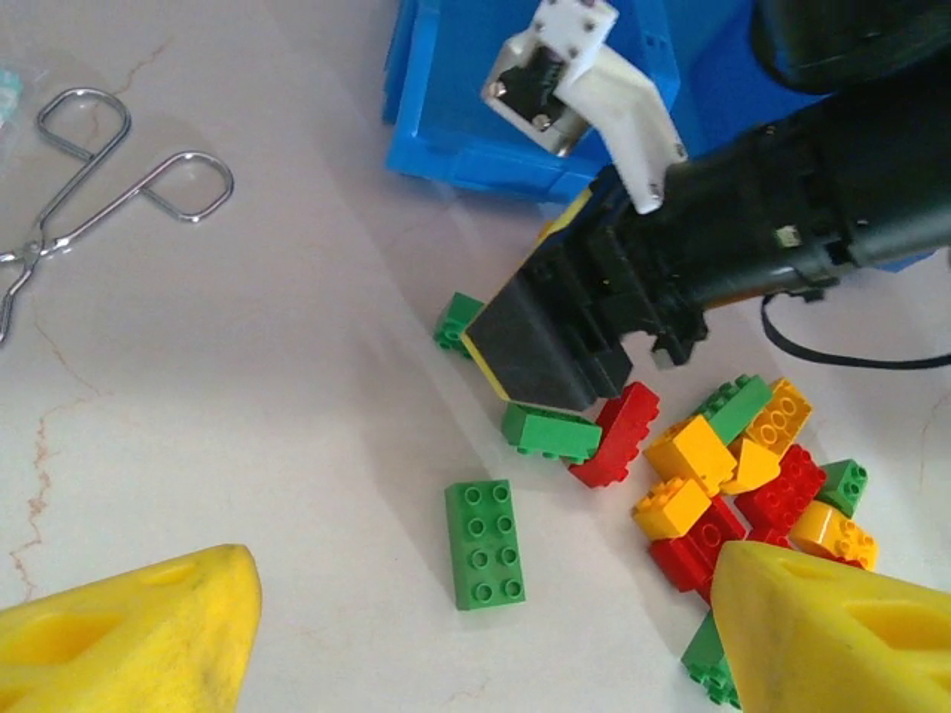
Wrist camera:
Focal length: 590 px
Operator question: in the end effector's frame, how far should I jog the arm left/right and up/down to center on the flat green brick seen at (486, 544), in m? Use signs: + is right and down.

0.003, 0.147

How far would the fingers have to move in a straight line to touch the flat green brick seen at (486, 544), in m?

0.218

